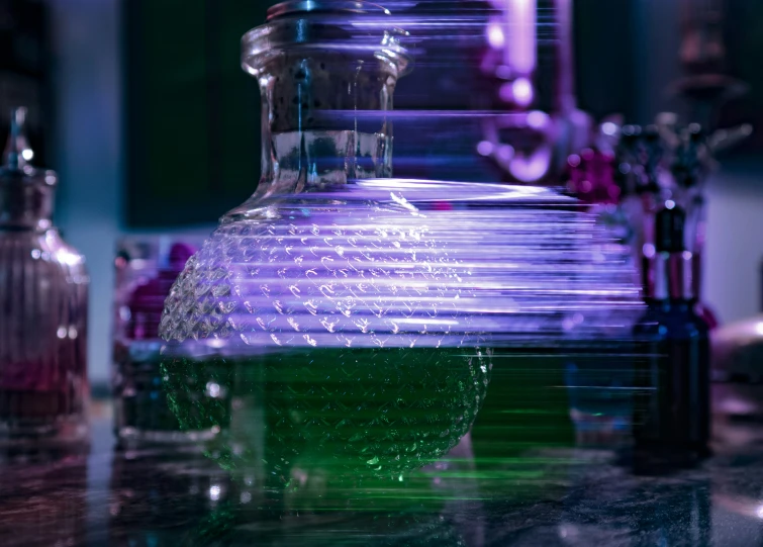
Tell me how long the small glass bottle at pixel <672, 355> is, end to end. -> approximately 4.0 in
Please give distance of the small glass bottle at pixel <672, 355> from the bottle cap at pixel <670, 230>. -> approximately 1.9 in
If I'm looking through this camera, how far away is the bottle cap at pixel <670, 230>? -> approximately 18.4 in
